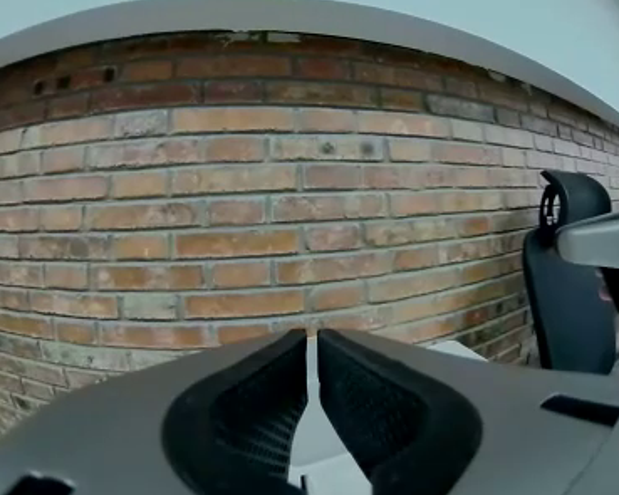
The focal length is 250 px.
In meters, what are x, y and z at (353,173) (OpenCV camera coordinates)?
(0.084, -0.140, 0.466)

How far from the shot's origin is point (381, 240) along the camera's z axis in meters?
0.494

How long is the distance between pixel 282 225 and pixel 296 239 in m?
0.035

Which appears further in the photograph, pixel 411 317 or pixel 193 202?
pixel 411 317

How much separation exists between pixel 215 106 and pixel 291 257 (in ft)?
1.021

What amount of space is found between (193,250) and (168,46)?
0.404m

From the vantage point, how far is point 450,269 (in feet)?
1.764

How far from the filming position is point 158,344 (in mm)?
430

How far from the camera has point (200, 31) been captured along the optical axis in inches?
14.35

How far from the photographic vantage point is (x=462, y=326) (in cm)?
56.6

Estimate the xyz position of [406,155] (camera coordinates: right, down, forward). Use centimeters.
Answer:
(20.4, -18.8, 48.4)

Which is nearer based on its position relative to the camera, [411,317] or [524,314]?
[411,317]

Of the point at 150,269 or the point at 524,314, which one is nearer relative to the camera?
the point at 150,269

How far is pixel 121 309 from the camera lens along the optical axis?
0.409m

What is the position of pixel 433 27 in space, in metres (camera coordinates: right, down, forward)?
(0.237, -0.401, 0.337)

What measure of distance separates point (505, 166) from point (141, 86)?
86.4cm

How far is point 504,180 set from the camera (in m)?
0.549

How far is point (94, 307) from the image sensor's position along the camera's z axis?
397mm

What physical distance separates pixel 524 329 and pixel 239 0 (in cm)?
105.3

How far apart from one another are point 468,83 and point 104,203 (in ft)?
2.814

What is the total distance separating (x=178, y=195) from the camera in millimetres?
407
